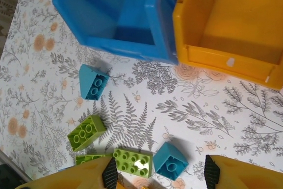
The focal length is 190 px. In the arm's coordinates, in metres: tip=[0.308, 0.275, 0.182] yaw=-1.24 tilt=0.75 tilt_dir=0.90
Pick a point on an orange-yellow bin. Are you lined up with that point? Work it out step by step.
Orange-yellow bin: pixel (225, 57)
Spot straight below the gripper: (218, 139)
Offset right in the image ≈ 0.021 m
Offset up in the image ≈ 0.089 m
Image right, in the arm's axes = (cos(yaw), sin(yaw)) = (cos(-1.24), sin(-1.24)) = (0.325, -0.946)
Image up, in the arm's axes = (-sin(yaw), cos(yaw)) = (0.946, 0.325)
Move = offset right × image right + offset up × image up = 0.021 × (0.325, -0.946) + 0.089 × (0.946, 0.325) = (0.091, 0.009) m
Target = tip + move = (0.308, 0.275) + (0.091, 0.009) = (0.399, 0.284) m
Length of the move = √(0.091² + 0.009²) = 0.091 m
Lined up (within 0.02 m)? 0.091 ≥ 0.02, so no
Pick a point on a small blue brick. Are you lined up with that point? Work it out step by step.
Small blue brick: pixel (170, 160)
Spot straight below the gripper: (218, 139)
Offset right in the image ≈ -0.057 m
Offset up in the image ≈ -0.026 m
Image right, in the arm's axes = (cos(yaw), sin(yaw)) = (cos(-1.24), sin(-1.24)) = (0.325, -0.946)
Image up, in the arm's axes = (-sin(yaw), cos(yaw)) = (0.946, 0.325)
Move = offset right × image right + offset up × image up = -0.057 × (0.325, -0.946) + (-0.026) × (0.946, 0.325) = (-0.043, 0.045) m
Target = tip + move = (0.308, 0.275) + (-0.043, 0.045) = (0.265, 0.320) m
Length of the move = √((-0.043)² + 0.045²) = 0.062 m
Lined up (within 0.02 m)? 0.062 ≥ 0.02, so no
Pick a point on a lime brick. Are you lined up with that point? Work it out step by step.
Lime brick: pixel (132, 163)
Spot straight below the gripper: (218, 139)
Offset right in the image ≈ -0.123 m
Offset up in the image ≈ -0.035 m
Image right, in the arm's axes = (cos(yaw), sin(yaw)) = (cos(-1.24), sin(-1.24)) = (0.325, -0.946)
Image up, in the arm's axes = (-sin(yaw), cos(yaw)) = (0.946, 0.325)
Move = offset right × image right + offset up × image up = -0.123 × (0.325, -0.946) + (-0.035) × (0.946, 0.325) = (-0.073, 0.105) m
Target = tip + move = (0.308, 0.275) + (-0.073, 0.105) = (0.235, 0.380) m
Length of the move = √((-0.073)² + 0.105²) = 0.128 m
Lined up (within 0.02 m)? 0.128 ≥ 0.02, so no
